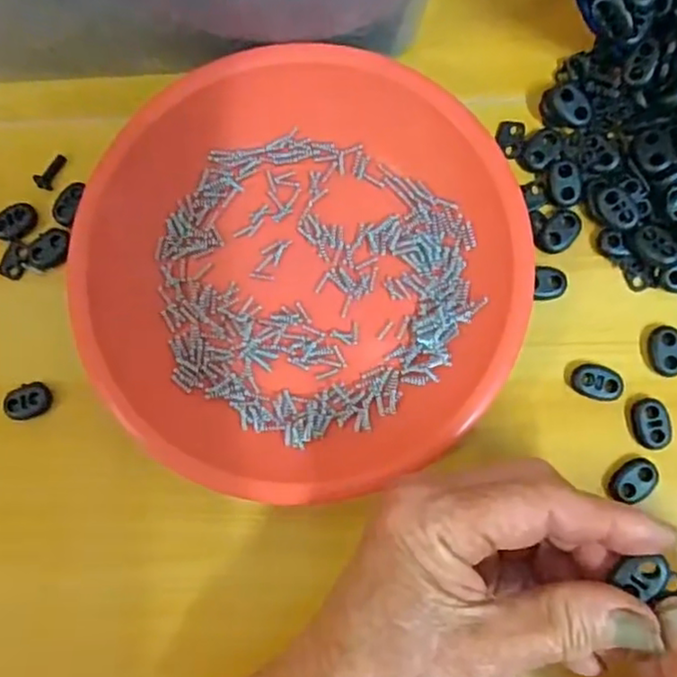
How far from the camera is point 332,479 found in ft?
0.884

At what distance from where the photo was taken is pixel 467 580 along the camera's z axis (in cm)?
21.0

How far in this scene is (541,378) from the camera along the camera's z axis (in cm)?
29.2

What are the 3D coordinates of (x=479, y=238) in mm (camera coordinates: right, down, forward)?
(62, -44, 286)

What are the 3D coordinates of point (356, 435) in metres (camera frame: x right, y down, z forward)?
(0.008, 0.042, 0.281)

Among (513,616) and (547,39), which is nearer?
(513,616)

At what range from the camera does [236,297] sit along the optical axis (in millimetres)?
300

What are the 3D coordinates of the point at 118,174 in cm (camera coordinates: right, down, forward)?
(-9.9, -7.4, 29.1)

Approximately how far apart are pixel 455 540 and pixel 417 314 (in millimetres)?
116

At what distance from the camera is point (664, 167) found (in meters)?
0.284

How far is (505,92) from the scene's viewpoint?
12.16 inches

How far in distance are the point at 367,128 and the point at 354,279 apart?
0.233 ft

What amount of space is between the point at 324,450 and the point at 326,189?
0.121 meters

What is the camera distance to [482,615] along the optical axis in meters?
0.207

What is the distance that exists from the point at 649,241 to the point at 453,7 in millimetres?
144

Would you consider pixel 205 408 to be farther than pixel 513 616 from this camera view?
Yes

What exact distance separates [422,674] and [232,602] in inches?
4.52

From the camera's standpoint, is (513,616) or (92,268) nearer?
(513,616)

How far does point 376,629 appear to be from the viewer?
20.4 centimetres

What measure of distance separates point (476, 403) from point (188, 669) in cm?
17.1

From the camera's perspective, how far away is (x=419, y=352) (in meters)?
0.289
